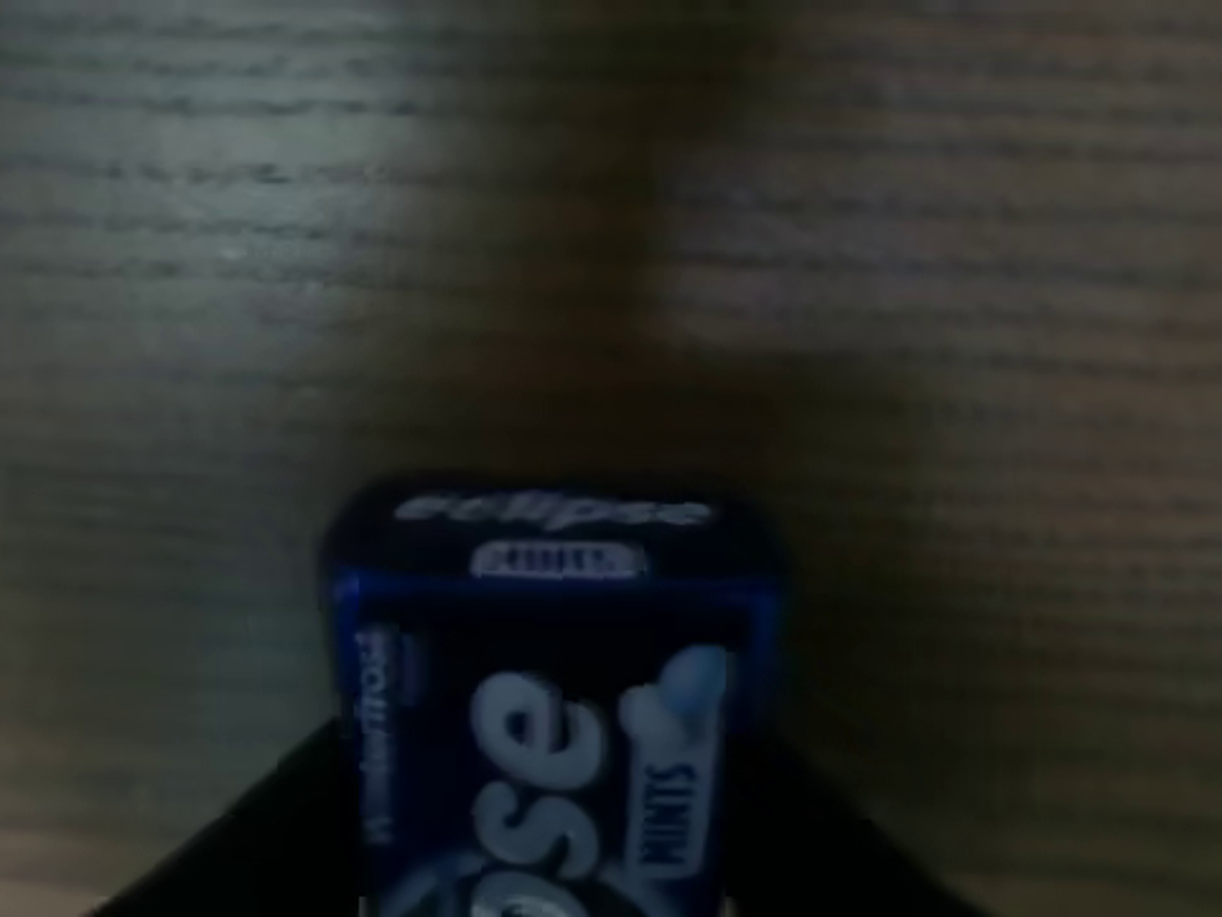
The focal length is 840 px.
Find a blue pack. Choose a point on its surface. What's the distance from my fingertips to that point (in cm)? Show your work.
Where the fingertips would meet: at (560, 723), depth ≈ 9.9 cm
Blue pack: at (553, 612), depth ≈ 6.3 cm
Ahead = object depth − fingertip depth = 6.3 − 9.9 = -3.6 cm
Right of the fingertips ≈ -0.1 cm
Down from the fingertips ≈ -2.0 cm
Distance = √(ahead² + right² + down²) = √((-3.6)² + (-0.1)² + (-2.0)²) = 4.1 cm
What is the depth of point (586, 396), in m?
0.083
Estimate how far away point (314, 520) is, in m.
0.087
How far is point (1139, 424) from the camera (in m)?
0.083
